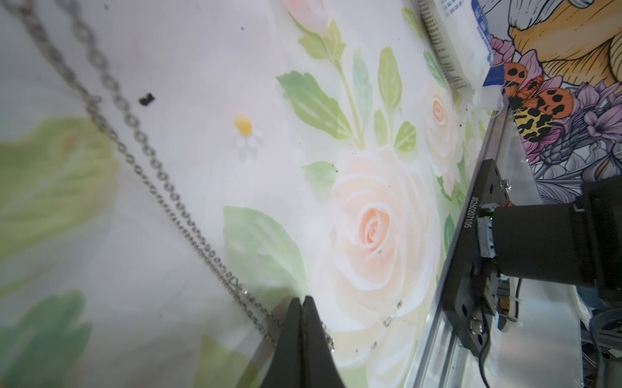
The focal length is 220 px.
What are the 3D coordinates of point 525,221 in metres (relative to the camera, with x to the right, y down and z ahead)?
(0.185, 0.027, 0.182)

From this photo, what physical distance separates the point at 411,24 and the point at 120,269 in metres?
0.271

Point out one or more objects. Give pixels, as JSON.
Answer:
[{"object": "necklace", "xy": [152, 160]}]

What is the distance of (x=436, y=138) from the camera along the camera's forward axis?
0.670ft

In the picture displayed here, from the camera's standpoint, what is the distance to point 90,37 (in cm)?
7.0

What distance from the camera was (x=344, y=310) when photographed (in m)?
0.115

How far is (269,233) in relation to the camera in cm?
9.6

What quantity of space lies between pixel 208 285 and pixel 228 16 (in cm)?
10.8

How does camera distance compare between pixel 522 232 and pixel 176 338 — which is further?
pixel 522 232

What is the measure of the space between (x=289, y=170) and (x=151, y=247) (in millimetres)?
62

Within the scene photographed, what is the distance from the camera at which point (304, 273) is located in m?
0.104

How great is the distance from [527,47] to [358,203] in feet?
1.447

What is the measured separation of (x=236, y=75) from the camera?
97mm

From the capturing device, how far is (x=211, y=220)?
0.084 m

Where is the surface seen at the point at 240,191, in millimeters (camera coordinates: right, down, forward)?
(-27, 1, 92)

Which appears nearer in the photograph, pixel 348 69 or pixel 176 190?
pixel 176 190

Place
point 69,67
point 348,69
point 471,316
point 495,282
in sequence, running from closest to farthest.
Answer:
point 69,67, point 348,69, point 471,316, point 495,282

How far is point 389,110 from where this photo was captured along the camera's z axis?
6.48 inches
